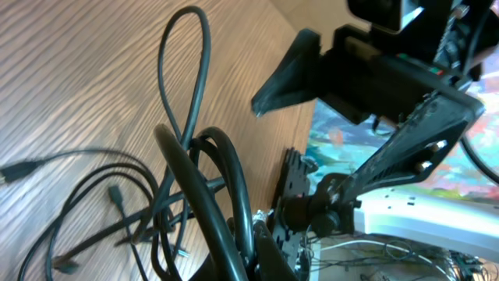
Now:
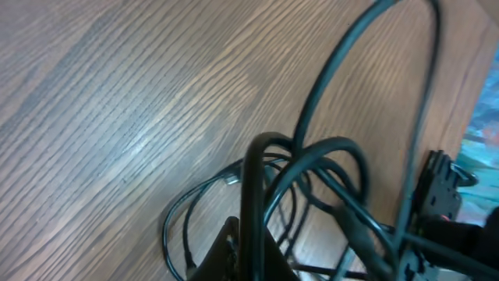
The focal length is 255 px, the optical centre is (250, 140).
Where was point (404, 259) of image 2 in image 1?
[275, 232]
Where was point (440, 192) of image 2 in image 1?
[294, 178]
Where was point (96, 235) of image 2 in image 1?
out of view
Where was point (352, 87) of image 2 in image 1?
[221, 104]
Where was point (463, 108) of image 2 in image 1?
[305, 116]
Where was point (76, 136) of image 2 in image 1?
out of view
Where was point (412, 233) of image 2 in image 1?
[278, 212]
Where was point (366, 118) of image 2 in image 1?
[236, 127]
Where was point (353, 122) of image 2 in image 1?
[225, 131]
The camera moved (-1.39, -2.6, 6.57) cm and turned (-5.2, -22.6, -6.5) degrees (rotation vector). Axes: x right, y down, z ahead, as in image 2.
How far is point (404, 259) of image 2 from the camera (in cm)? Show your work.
In image 1: (275, 232)
Lens distortion: small
Without the rotation = (275, 232) rotated by (5.2, 22.6, 6.5) degrees = (373, 224)
Shift in y = 224 - 259 = -35 px
Pixels from centre = 224 - 140 = 84 px
Depth = (focal length · move down - pixels from centre · move ahead) / shift = (255 · (-2.6) - 84 · 6.57) / (-35) = (-663 - 551.88) / (-35) = -1214.88 / (-35) = 34.7 cm
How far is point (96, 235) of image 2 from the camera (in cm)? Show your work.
In image 1: out of view, so can't triangulate
Depth by eye ≈ 24.9 cm
